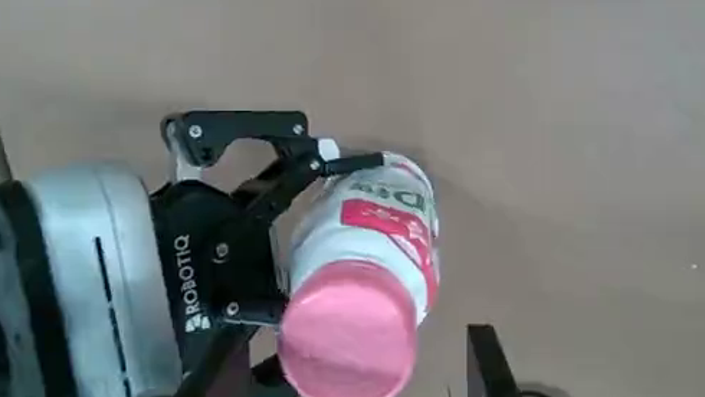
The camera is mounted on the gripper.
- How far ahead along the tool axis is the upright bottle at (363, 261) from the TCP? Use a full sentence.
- The approach depth from the fingertips to the upright bottle at (363, 261) is about 0.8 inches.
